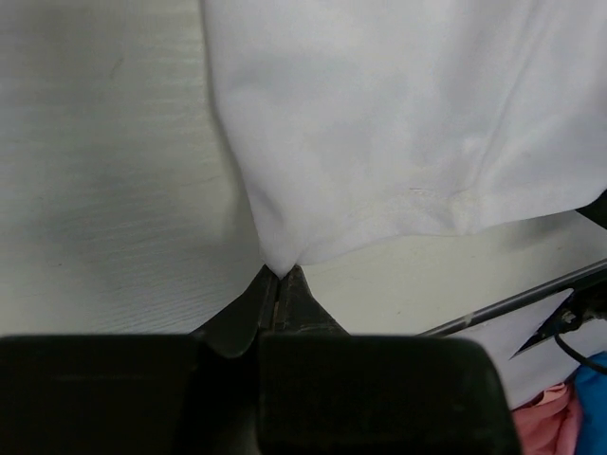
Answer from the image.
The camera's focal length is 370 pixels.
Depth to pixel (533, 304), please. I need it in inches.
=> 12.9 inches
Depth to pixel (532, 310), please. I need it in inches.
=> 13.3 inches
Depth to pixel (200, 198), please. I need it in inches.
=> 5.0 inches
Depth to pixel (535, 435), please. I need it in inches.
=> 25.9 inches
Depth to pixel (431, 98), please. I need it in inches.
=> 5.7 inches
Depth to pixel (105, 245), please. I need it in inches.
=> 4.8 inches
